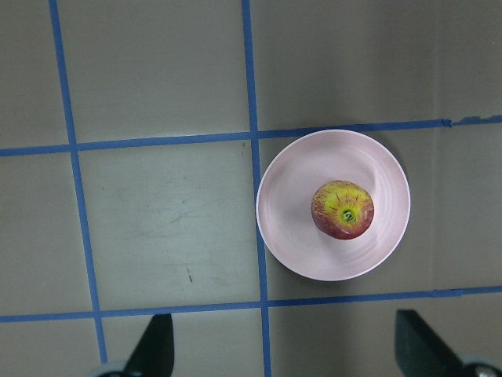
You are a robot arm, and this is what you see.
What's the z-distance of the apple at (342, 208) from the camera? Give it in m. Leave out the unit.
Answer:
0.423
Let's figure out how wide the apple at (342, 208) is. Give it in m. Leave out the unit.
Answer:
0.074
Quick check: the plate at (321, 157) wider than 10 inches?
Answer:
No.
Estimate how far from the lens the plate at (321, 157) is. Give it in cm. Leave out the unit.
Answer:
47.9
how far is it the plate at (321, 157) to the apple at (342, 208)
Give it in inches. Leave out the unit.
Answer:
3.4
